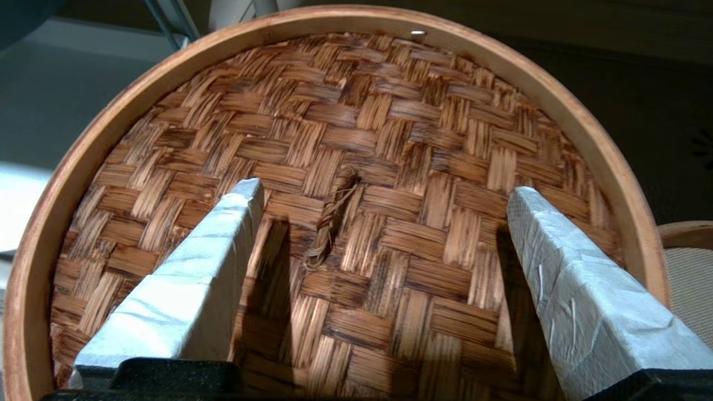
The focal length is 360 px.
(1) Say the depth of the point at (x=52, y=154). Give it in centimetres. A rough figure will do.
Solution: 49 cm
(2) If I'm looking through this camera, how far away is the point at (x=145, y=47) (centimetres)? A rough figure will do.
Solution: 57 cm
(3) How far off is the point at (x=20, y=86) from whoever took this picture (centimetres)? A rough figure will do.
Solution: 56 cm
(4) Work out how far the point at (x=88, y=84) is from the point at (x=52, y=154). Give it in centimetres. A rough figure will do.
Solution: 13 cm
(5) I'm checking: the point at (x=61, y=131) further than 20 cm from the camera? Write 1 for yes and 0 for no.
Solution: 1
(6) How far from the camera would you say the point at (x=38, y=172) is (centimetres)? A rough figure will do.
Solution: 48 cm
